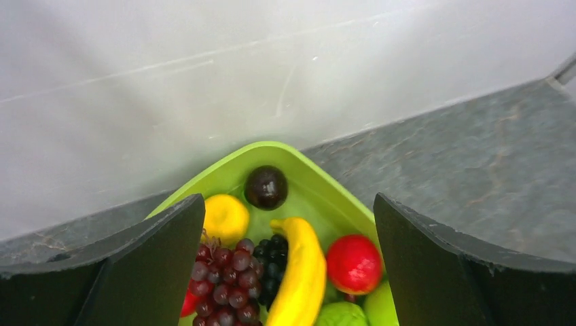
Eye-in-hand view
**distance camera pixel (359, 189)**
Around 47.6 cm.

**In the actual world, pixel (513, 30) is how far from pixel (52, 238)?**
That's roughly 74.1 cm.

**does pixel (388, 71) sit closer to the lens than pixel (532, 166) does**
Yep.

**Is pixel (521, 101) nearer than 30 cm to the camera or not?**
Nope.

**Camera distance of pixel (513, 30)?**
That's 43.5 cm.

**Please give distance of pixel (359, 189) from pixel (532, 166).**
The distance is about 31.7 cm.

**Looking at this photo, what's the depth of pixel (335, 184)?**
That's 39.0 cm.

